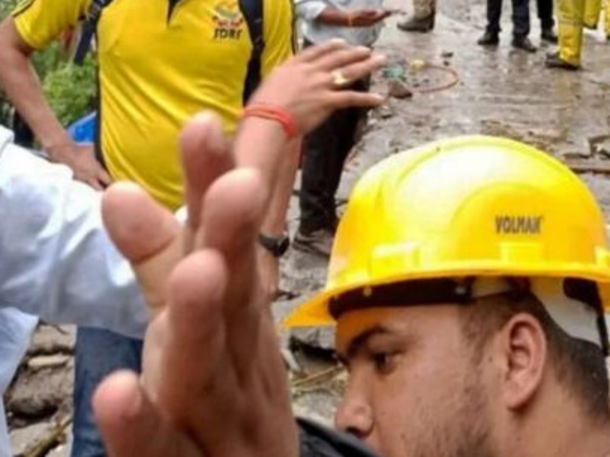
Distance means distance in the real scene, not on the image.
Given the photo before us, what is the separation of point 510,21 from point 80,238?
12.2 meters

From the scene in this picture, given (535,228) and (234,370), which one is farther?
(535,228)

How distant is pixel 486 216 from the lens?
1.80 m

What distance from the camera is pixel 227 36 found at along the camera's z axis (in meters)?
3.52

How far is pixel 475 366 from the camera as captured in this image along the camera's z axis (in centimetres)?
169

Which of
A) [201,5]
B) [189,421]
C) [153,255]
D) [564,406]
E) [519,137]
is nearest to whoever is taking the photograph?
[189,421]

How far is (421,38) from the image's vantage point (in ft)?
39.8

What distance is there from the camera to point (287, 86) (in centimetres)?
160

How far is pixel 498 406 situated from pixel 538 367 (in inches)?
3.0

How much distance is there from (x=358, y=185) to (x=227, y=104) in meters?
1.61

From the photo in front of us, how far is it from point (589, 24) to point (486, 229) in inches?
396

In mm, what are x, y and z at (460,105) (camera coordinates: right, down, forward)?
(1202, -948, 9687)

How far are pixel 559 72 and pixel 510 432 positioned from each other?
9.44 metres

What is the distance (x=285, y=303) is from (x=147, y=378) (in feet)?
16.6

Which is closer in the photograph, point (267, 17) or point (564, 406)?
point (564, 406)

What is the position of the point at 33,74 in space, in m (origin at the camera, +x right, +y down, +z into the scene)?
(-0.79, -0.45, 3.71)

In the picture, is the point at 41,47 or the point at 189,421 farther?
the point at 41,47

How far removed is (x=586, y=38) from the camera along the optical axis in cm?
1232

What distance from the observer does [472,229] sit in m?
1.78

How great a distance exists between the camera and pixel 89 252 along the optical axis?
1.59 m

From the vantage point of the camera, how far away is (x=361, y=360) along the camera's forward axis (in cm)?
177

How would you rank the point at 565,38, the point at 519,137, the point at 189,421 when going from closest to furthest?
the point at 189,421 < the point at 519,137 < the point at 565,38

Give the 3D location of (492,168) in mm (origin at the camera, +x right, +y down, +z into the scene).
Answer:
(277, -88, 1855)
